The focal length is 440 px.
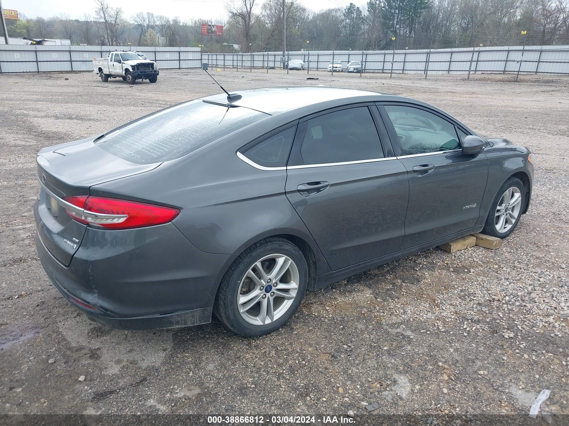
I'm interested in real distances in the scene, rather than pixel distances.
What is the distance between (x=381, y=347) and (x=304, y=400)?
0.73m

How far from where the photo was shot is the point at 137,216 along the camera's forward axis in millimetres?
2416

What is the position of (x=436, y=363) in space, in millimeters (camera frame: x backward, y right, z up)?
(-2811, 977, -970)

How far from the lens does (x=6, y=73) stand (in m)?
35.5

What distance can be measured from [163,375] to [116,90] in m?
23.7

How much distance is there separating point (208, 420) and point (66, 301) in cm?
171

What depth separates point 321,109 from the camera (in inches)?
129

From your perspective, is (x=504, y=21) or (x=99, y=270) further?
(x=504, y=21)

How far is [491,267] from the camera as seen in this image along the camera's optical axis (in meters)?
4.15

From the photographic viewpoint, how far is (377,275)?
13.1 ft

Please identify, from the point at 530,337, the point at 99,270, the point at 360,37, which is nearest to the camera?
the point at 99,270

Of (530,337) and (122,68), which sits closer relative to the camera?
(530,337)

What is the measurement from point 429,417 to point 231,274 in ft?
4.53

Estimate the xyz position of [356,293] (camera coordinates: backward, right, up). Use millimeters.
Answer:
(-3676, 601, -673)

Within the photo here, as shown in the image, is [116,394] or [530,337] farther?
[530,337]

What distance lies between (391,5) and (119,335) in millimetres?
78391

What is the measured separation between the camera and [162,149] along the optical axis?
2898 mm

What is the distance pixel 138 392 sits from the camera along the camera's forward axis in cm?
253

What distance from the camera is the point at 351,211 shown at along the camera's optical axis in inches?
127

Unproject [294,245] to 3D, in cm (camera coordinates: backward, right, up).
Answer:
(-301, 7, -22)

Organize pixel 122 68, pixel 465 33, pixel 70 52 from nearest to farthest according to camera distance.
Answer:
pixel 122 68, pixel 70 52, pixel 465 33

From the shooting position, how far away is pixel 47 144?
9.29 m

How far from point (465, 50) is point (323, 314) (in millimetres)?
40365
